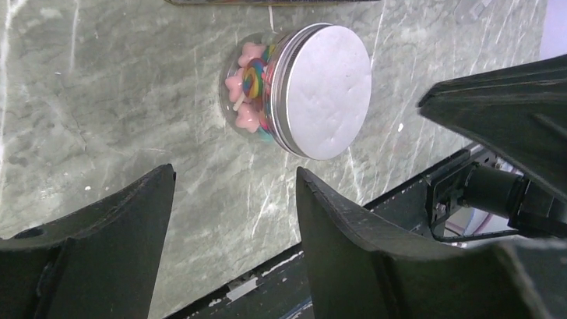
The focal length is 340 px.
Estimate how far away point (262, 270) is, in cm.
29.8
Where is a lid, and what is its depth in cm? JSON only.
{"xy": [322, 104], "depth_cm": 20.1}
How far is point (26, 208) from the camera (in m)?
0.18
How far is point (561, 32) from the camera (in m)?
0.57
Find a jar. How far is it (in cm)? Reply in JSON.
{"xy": [295, 86], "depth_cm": 18.6}
